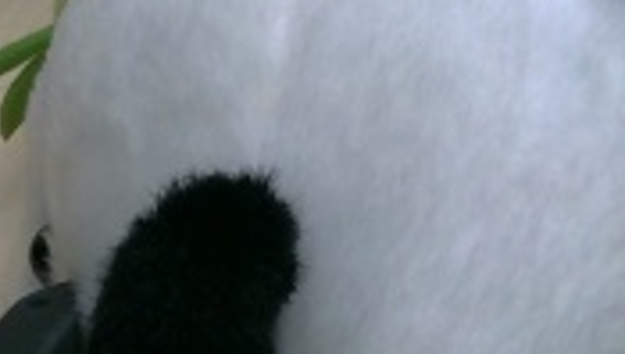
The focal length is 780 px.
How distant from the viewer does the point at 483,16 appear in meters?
0.08

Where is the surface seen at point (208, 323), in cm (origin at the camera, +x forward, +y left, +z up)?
(7.1, 1.0, -1.4)

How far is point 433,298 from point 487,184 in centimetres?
1.3

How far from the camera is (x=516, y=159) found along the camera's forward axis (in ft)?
0.26

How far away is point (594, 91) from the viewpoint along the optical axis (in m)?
0.09

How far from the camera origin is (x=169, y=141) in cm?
8.2

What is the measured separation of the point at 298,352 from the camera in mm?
74

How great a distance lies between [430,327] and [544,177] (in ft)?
0.07

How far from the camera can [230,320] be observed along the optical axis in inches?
2.81

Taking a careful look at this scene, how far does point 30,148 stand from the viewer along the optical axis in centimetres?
24.1

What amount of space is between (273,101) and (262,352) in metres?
0.03

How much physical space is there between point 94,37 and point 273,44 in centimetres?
2.4

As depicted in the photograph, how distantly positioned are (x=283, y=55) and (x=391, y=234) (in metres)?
0.02

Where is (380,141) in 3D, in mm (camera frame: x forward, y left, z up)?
(78, -7, 3)

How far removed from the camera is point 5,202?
8.85 inches

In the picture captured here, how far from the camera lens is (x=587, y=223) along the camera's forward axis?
0.269ft

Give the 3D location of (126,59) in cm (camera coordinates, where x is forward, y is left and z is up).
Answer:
(8.7, 2.1, 1.3)

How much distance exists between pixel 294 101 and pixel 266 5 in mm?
11
